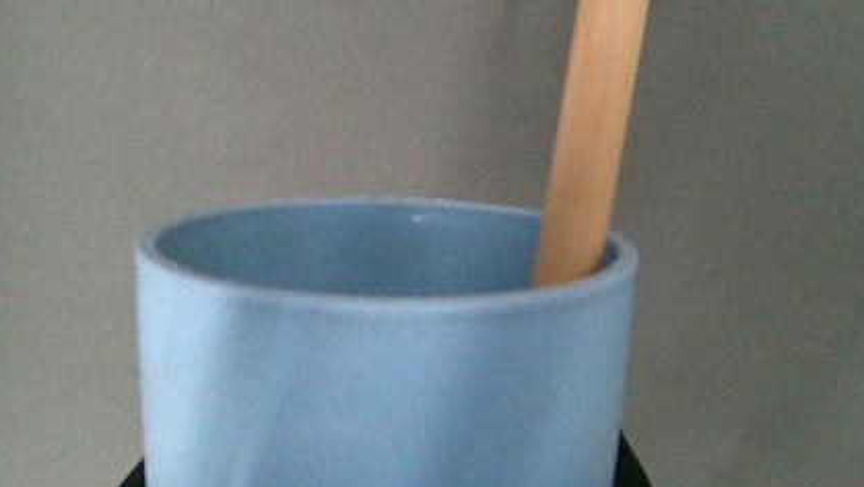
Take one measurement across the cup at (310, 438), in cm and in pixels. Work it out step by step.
True size ≈ 6.6 cm
Endpoints: (145, 438), (617, 438)
Apparent size = 617 - 145 = 472 px
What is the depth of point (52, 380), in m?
0.603
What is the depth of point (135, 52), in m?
0.459
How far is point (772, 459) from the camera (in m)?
0.663
